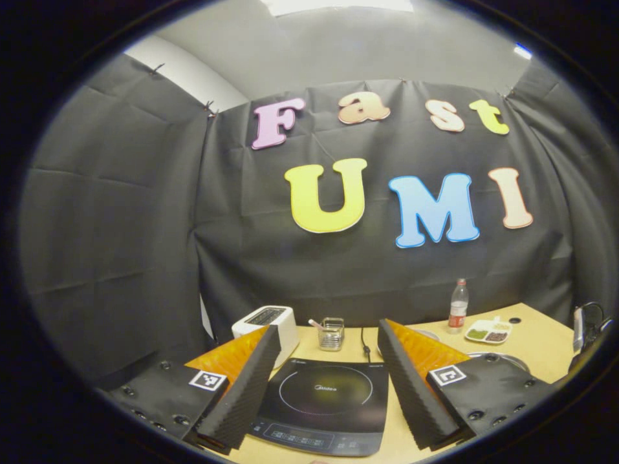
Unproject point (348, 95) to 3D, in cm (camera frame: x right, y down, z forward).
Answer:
(20.4, -87.5, 91.4)

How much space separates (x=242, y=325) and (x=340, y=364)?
0.311 m

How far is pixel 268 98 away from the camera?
1089mm

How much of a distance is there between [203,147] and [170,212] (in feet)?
1.832

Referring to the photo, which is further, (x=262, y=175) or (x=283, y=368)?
(x=262, y=175)

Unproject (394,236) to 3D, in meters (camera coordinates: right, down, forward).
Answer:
(0.341, 0.018, 0.783)

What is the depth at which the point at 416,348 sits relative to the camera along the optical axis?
0.286 ft

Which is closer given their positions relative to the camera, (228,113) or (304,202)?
(304,202)

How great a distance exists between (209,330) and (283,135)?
125.8cm

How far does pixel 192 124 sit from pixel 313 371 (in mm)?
1579

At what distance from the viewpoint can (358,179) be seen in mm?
830

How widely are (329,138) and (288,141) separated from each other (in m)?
0.208

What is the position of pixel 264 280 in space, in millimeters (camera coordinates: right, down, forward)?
(-208, 247, 901)

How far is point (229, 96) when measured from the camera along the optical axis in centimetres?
182.9

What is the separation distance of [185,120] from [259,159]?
68.1 cm

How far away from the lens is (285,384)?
37.9 cm

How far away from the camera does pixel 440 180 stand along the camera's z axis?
0.748m

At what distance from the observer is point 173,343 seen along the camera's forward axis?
65.5 centimetres

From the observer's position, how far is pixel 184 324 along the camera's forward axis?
0.754 meters

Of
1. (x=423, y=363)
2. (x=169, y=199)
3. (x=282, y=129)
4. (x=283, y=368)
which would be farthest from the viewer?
(x=282, y=129)

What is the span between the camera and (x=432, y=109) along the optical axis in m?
0.778

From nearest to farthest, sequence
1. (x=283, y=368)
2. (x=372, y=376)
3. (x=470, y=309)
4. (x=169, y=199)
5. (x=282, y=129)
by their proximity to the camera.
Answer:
1. (x=372, y=376)
2. (x=283, y=368)
3. (x=470, y=309)
4. (x=169, y=199)
5. (x=282, y=129)

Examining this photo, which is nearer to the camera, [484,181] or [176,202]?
[484,181]
